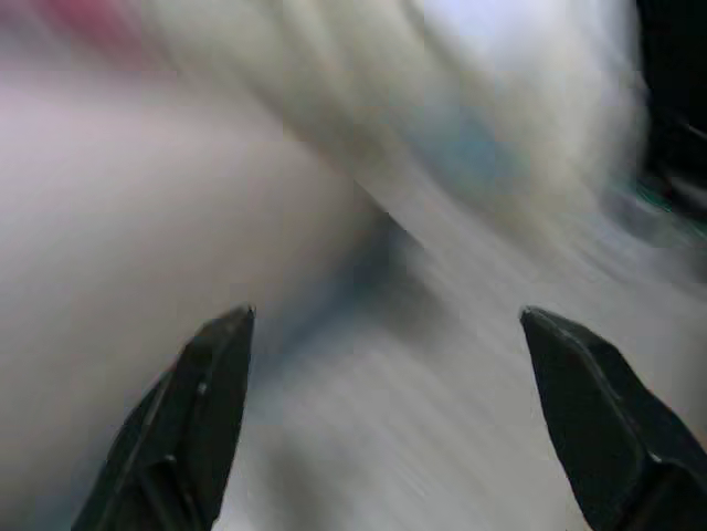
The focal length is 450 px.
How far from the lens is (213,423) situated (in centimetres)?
8.0

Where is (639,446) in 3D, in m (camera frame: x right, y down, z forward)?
(0.043, 0.028, 0.067)

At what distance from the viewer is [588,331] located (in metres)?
0.091

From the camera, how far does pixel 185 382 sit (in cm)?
7.8

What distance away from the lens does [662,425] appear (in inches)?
2.75

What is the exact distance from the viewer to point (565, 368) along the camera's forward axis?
0.289ft

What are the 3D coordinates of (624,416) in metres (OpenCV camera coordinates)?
(0.044, 0.025, 0.072)

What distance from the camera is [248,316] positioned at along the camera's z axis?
0.108 m

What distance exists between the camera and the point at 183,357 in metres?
0.083

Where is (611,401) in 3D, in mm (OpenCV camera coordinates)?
(43, 24, 74)

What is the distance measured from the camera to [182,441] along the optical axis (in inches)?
2.67

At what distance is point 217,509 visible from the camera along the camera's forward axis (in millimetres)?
84
